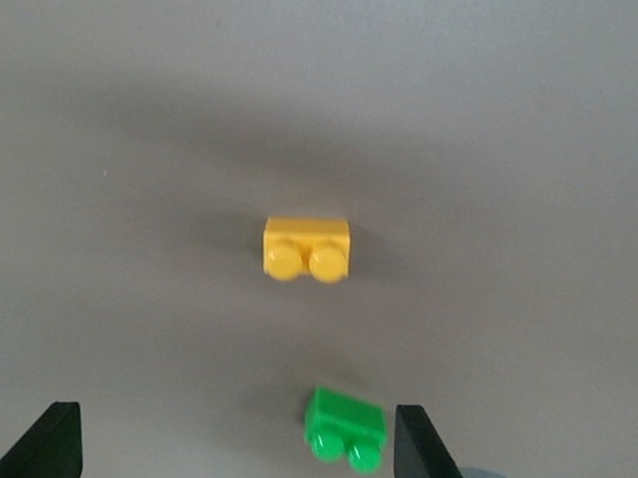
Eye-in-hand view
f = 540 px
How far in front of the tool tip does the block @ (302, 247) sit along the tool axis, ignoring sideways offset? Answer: about 8.8 inches
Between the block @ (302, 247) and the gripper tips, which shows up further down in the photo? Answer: the gripper tips
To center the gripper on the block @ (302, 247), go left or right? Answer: right
